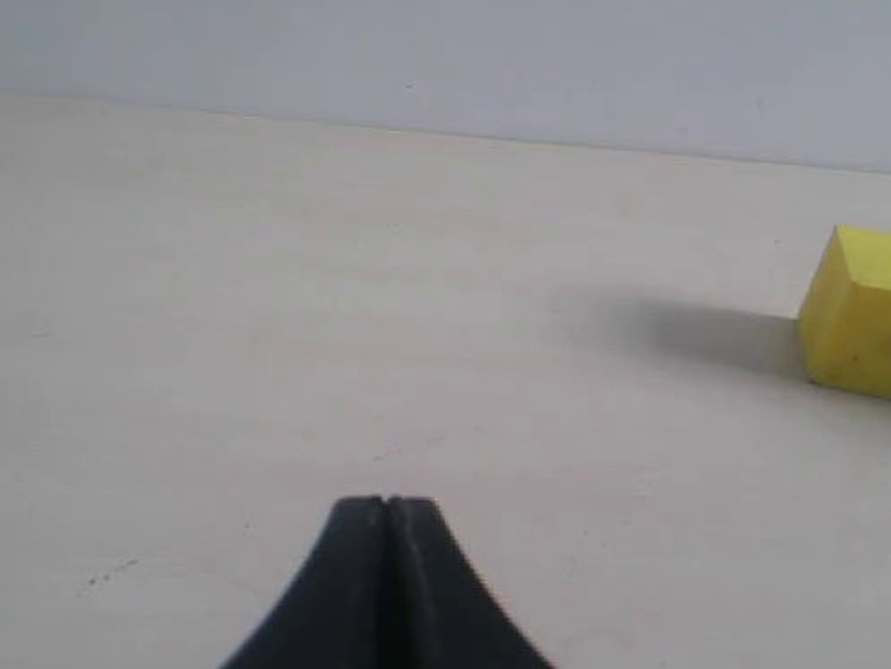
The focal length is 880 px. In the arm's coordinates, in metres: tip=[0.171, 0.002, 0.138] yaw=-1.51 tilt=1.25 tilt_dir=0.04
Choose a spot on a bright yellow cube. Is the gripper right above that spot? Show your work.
Bright yellow cube: at (879, 323)
Where the gripper would land: below the image
Offset right in the image ≈ 0.239 m
Offset up in the image ≈ 0.253 m
Image right, in the arm's axes = (cos(yaw), sin(yaw)) = (cos(-1.51), sin(-1.51)) = (0.061, -0.998)
Image up, in the arm's axes = (-sin(yaw), cos(yaw)) = (0.998, 0.061)
Move = offset right · image right + offset up · image up = 0.239 · (0.061, -0.998) + 0.253 · (0.998, 0.061) = (0.267, -0.223) m
Goal = tip + move = (0.171, 0.002) + (0.267, -0.223) = (0.438, -0.221) m
Distance to move = √(0.267² + (-0.223)²) = 0.348 m
Lined up (within 0.02 m)? 0.348 ≥ 0.02, so no
